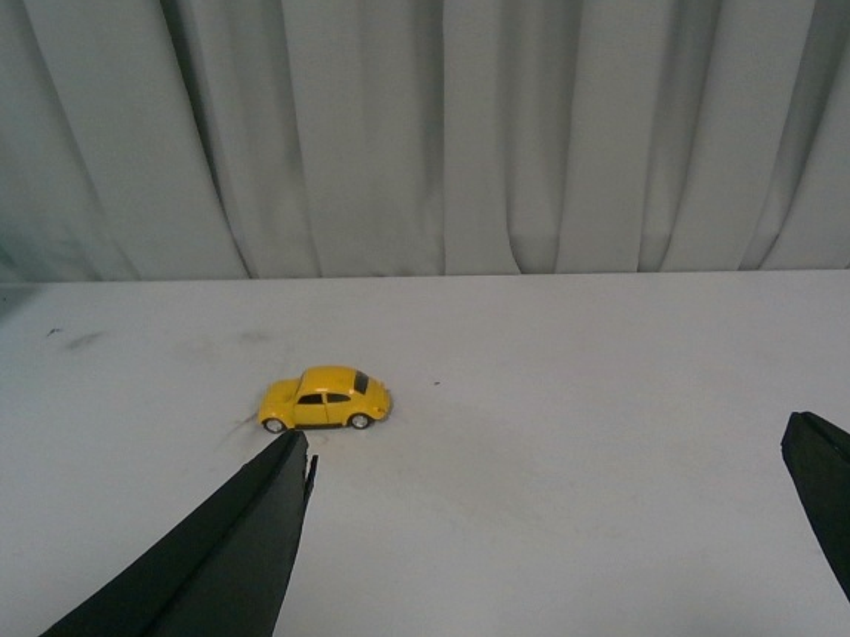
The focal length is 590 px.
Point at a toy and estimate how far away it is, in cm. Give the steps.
Location: (333, 396)
Edge pixels: (263, 401), (389, 395)
Apparent size = √((389 - 263)² + (401 - 395)²) = 126 px
True size ≈ 10.1 cm
Depth = focal length × true size / apparent size = 590 × 10.1 / 126 = 47.3 cm
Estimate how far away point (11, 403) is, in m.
0.515
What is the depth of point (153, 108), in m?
0.541
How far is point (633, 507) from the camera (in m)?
0.411
